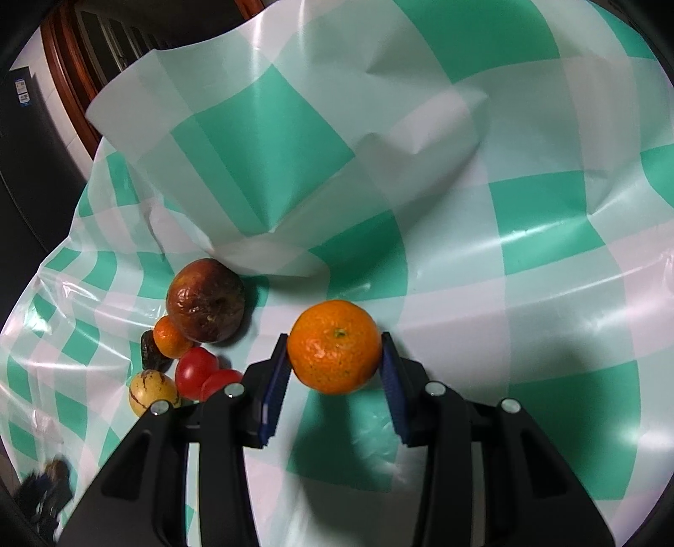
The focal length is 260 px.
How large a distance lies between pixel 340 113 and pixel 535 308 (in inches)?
4.35

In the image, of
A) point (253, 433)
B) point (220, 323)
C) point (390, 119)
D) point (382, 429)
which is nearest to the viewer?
point (253, 433)

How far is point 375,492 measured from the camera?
0.091 m

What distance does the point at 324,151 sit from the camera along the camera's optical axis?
0.088 meters

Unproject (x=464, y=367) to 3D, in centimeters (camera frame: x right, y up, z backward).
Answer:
(5.6, -3.9, -10.0)

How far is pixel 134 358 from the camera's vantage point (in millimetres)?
211

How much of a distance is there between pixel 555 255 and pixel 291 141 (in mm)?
126

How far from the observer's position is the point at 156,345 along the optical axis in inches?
7.31

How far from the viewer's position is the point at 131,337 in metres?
0.212

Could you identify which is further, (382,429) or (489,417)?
(382,429)

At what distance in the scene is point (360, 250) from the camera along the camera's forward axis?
15.9cm

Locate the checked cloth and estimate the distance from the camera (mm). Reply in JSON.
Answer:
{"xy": [270, 139], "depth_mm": 82}

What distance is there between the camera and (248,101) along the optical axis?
7.4 cm

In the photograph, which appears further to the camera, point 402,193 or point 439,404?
point 402,193

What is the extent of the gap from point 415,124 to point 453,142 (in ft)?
0.072

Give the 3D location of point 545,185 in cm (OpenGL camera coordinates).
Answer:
(10.5, 4.7, -9.3)

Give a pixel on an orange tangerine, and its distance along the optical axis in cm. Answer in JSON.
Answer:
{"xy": [335, 346], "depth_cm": 9.6}

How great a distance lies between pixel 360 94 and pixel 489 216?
0.089 meters

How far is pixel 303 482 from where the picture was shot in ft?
0.340

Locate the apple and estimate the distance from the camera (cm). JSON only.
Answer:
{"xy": [206, 300], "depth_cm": 16.4}
